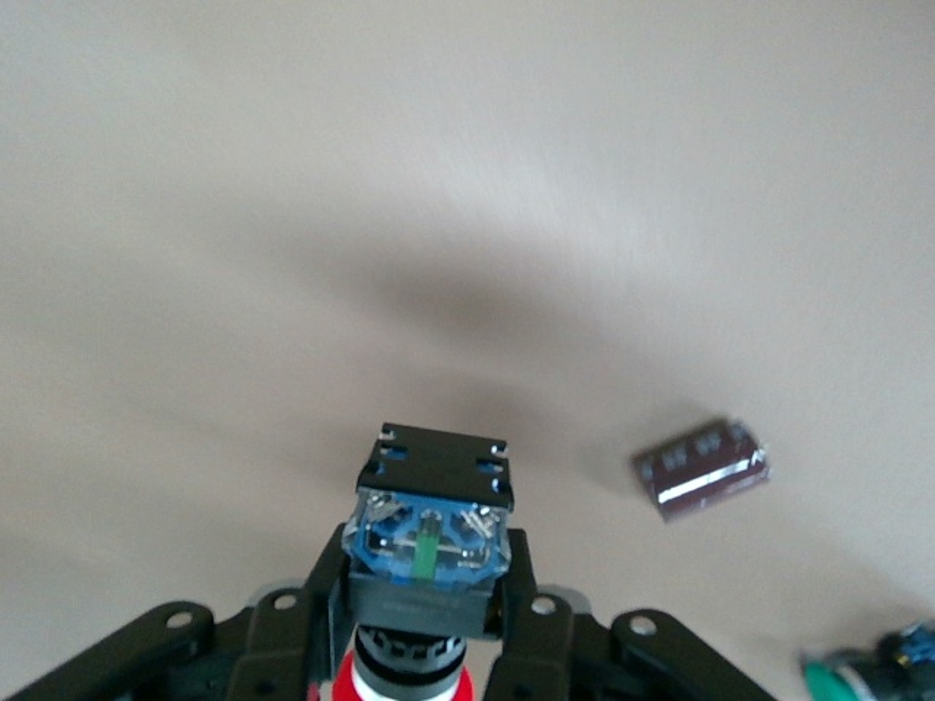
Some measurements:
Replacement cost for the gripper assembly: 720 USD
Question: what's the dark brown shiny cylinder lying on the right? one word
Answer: Capacitor

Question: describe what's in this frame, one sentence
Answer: Black gripper fingers hold a part with a blue see-through housing and a red end over a pale surface, with a brown cylindrical component to the right and a partly cut-off green-ended part in the bottom right corner.

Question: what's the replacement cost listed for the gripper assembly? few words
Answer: 720 USD

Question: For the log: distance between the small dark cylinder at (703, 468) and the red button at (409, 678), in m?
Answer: 0.164 meters.

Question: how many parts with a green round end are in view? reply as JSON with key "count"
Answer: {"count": 1}

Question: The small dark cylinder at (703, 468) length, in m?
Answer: 0.053 meters.

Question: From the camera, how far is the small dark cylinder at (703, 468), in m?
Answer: 0.249 meters.

